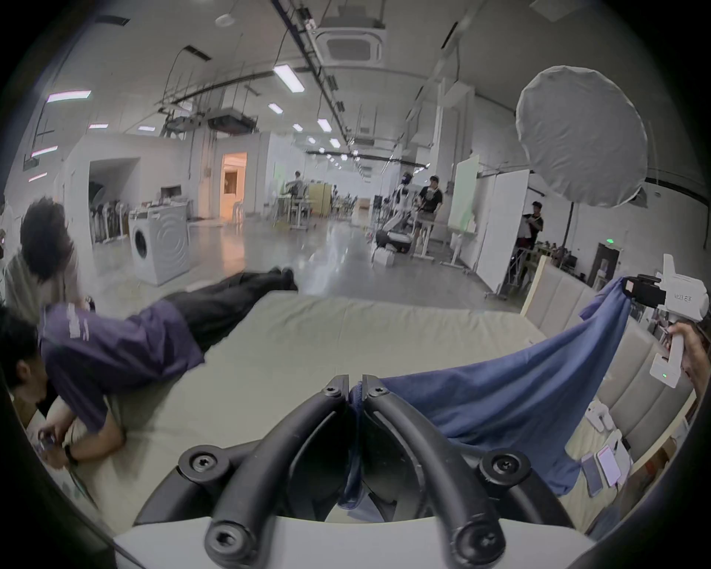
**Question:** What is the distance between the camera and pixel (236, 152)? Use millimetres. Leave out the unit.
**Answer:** 5367

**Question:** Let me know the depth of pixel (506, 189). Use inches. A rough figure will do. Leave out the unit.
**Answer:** 93

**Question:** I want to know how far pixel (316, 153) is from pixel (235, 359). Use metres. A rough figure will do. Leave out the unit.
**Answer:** 7.31

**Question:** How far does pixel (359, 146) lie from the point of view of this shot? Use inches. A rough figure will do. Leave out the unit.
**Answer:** 250

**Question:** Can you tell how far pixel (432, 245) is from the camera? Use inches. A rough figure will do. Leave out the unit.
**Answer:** 193

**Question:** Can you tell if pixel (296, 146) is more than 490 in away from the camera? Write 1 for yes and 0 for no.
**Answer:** 0

